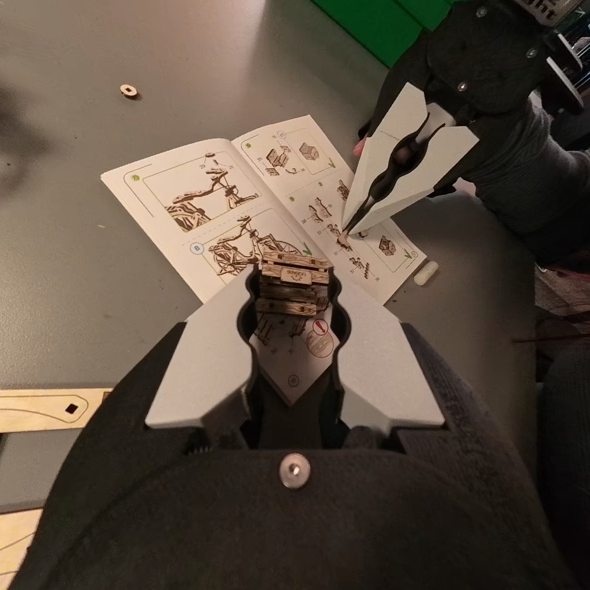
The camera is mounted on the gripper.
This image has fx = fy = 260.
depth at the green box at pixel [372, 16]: 307 mm
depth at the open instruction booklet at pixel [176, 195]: 158 mm
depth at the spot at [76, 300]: 120 mm
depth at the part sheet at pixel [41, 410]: 100 mm
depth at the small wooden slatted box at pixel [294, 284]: 136 mm
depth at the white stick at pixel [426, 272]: 216 mm
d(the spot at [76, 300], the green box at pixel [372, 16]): 430 mm
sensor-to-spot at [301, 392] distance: 144 mm
